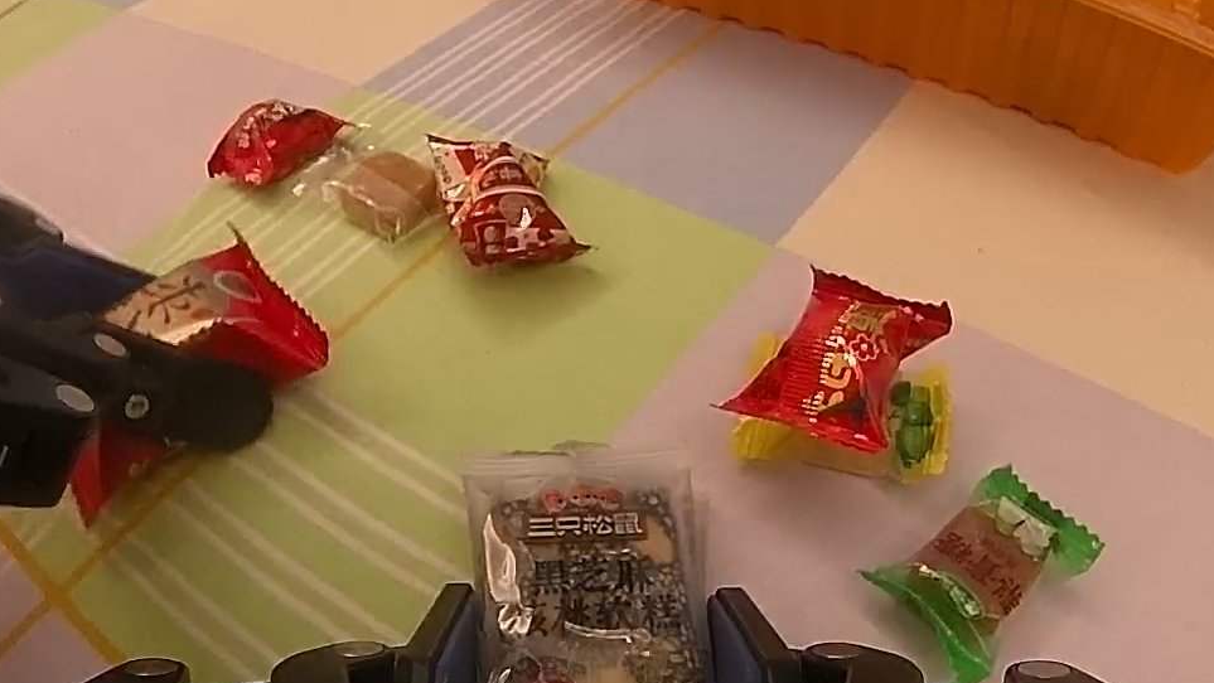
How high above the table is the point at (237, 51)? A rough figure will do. 0 millimetres
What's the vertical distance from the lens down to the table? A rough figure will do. 164 millimetres
